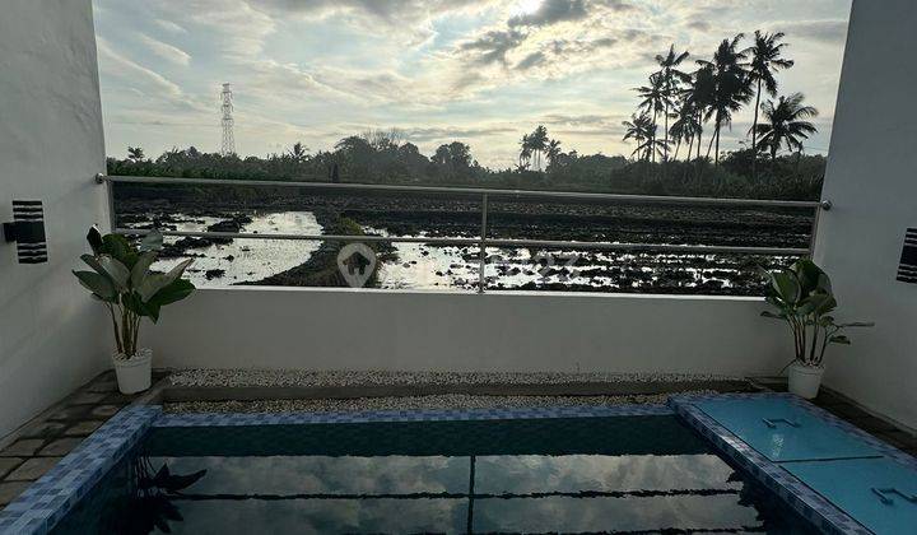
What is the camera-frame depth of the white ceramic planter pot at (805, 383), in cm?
290.2
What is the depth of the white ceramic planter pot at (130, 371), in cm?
261.9
